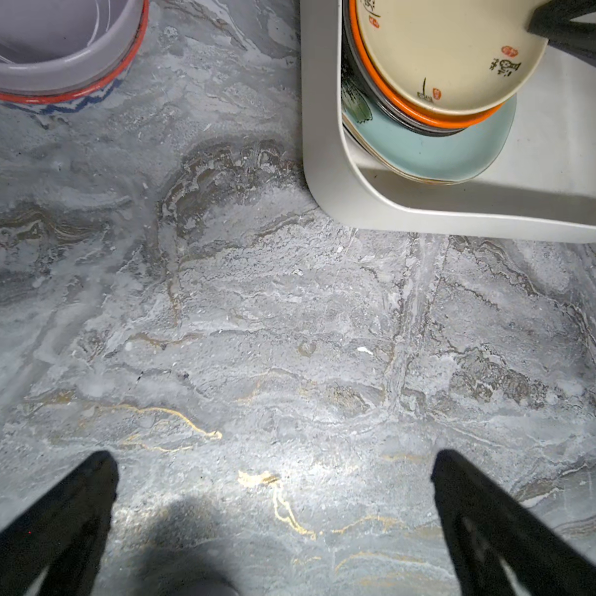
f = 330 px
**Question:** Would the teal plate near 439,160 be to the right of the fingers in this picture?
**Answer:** yes

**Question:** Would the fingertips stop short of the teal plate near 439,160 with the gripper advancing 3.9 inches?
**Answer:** yes

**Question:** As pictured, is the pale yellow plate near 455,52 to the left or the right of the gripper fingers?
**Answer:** right

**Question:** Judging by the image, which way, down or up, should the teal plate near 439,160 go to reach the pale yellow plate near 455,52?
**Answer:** up

